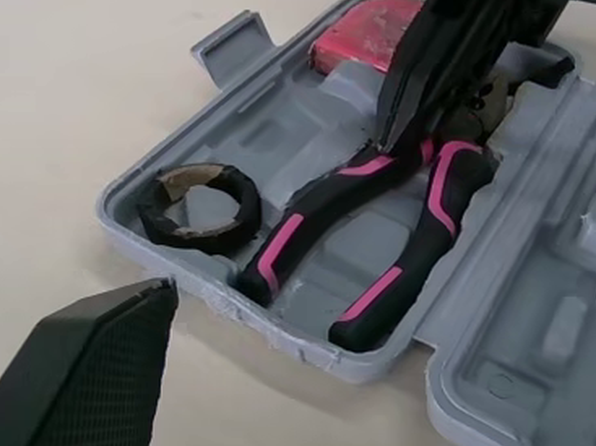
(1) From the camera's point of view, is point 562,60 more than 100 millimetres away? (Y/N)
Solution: Y.
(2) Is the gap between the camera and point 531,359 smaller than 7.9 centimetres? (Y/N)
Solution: N.
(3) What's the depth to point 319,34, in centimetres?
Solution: 30.3 centimetres.
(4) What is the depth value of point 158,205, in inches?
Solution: 9.3 inches.
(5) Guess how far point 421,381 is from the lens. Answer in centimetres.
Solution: 19.8 centimetres.
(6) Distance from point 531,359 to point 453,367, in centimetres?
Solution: 3.0 centimetres.
